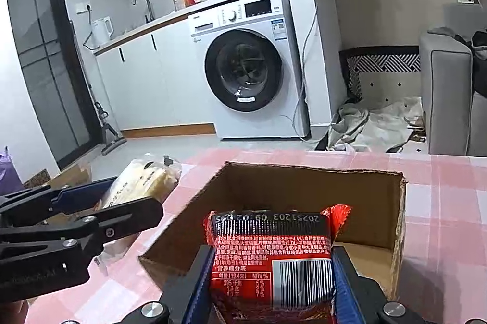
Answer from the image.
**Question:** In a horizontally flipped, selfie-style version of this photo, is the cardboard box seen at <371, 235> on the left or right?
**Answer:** Left.

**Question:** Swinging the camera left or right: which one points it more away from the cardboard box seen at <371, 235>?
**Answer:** Left.

